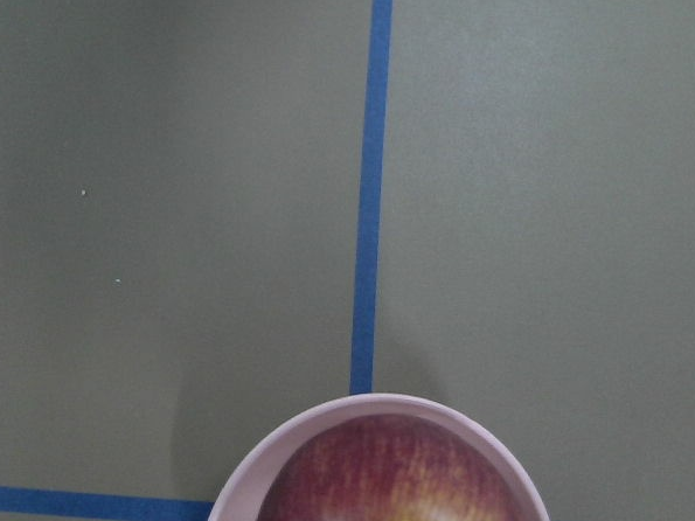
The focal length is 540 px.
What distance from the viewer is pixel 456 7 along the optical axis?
0.269m

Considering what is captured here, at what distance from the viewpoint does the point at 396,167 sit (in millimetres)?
255

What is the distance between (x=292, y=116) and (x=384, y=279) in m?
0.088

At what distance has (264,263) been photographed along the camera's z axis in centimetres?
24.5

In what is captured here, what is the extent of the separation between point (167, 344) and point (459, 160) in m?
0.158

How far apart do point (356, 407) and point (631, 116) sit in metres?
0.196

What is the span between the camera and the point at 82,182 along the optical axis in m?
0.245

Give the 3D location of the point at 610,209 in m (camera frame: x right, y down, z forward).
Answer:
(0.125, -0.024, 0.259)

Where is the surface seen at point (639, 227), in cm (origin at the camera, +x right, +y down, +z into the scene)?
(13.9, -1.6, 25.8)

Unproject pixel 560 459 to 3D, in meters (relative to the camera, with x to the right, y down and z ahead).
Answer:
(0.094, 0.088, 0.240)

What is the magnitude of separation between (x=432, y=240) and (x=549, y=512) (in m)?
0.130

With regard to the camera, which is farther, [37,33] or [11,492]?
[37,33]

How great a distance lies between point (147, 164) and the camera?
248 millimetres

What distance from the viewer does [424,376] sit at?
24.2 cm

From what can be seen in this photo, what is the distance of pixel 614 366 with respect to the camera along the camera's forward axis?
24.8 cm

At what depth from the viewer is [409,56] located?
0.264 metres

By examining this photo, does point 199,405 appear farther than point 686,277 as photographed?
No

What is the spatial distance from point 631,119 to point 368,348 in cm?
17.1

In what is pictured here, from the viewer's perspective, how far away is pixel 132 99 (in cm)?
25.2

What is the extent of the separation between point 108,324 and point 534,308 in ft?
0.627

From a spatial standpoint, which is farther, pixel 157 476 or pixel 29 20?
pixel 29 20
